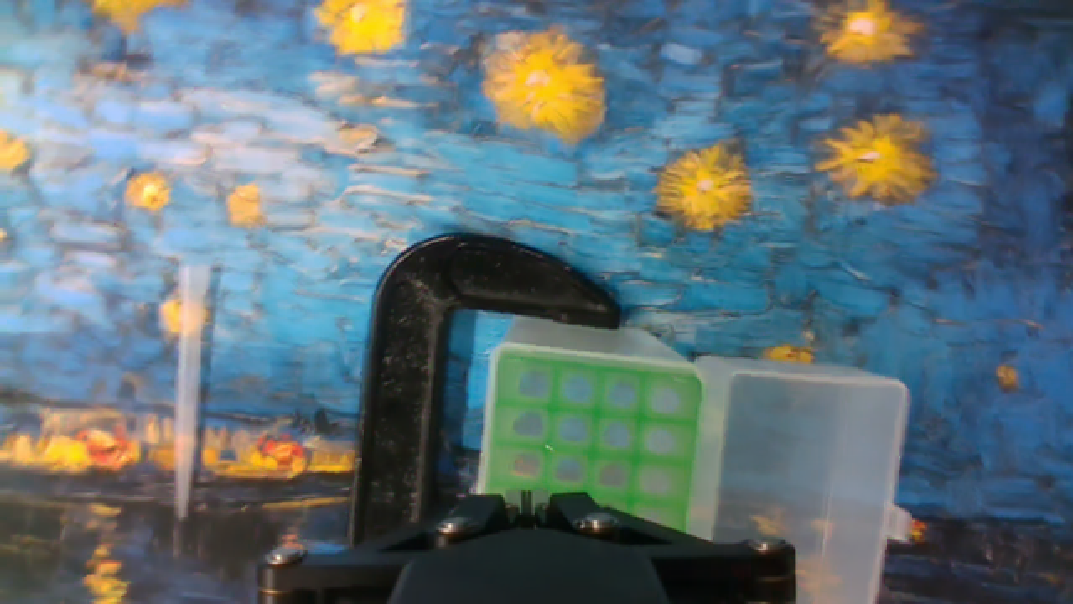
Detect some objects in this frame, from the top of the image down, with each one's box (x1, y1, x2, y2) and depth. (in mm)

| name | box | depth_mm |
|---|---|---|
| black metal C-clamp | [349, 235, 620, 545] | 421 |
| green plastic tube rack box | [478, 317, 704, 530] | 302 |

